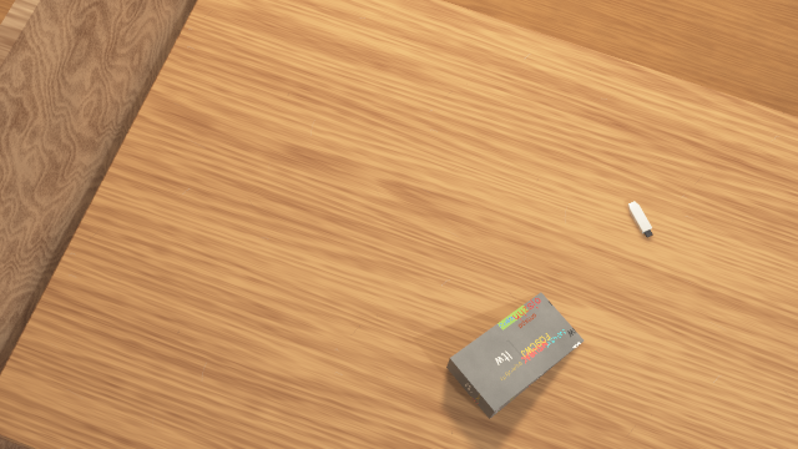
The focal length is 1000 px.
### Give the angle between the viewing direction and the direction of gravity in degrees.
Approx. 22 degrees

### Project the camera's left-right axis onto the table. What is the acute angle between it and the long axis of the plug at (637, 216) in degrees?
Approx. 66 degrees

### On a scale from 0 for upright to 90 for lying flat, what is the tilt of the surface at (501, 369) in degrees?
Approx. 74 degrees

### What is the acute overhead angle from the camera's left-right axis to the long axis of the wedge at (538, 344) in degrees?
Approx. 39 degrees

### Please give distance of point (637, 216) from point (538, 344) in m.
Approx. 0.19m

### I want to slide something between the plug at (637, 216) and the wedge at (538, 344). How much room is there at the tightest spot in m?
Approx. 0.13m

